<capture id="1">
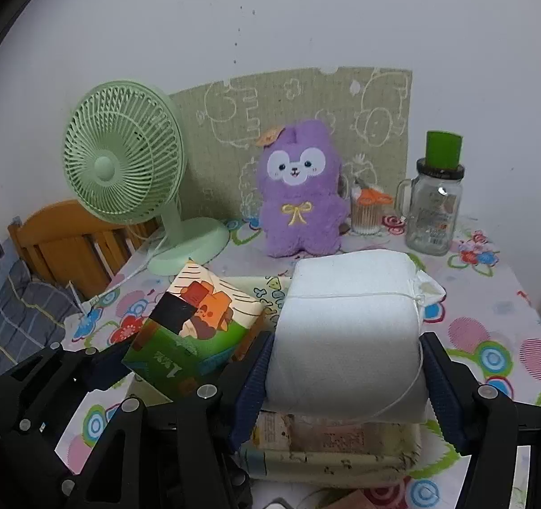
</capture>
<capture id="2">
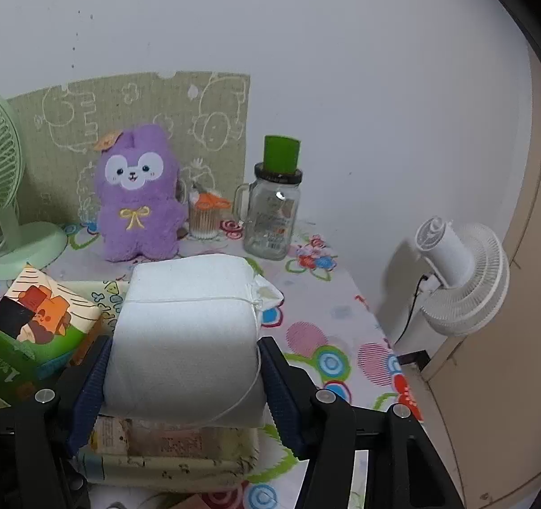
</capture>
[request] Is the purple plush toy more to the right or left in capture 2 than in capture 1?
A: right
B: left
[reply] B
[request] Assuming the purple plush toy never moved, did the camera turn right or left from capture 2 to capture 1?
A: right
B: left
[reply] B
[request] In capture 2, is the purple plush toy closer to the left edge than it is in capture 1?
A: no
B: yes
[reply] B
